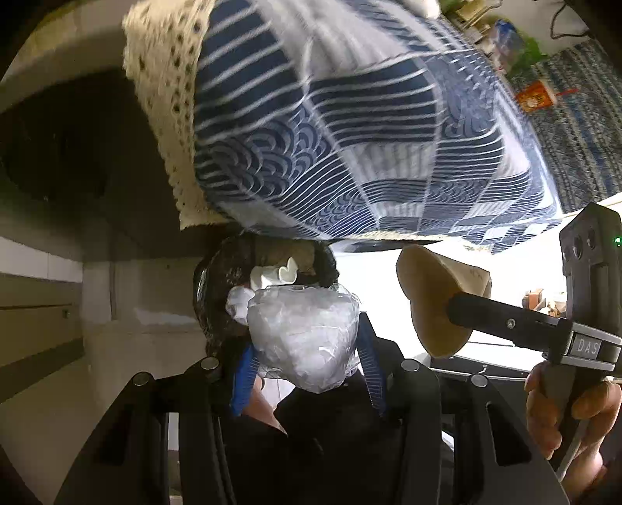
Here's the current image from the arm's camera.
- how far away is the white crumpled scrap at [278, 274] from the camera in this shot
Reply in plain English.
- 43.8 centimetres, roughly.
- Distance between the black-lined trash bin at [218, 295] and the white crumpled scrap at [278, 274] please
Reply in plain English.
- Estimated: 11.7 centimetres.
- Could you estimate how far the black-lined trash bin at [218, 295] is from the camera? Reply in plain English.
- Somewhere near 38.8 centimetres.
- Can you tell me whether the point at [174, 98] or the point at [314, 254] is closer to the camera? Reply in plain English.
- The point at [174, 98] is the nearer one.
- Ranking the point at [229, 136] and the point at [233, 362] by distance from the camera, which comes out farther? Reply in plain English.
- Farther: the point at [229, 136]
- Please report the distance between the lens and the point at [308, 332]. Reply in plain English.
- Somewhere near 9.5 centimetres.
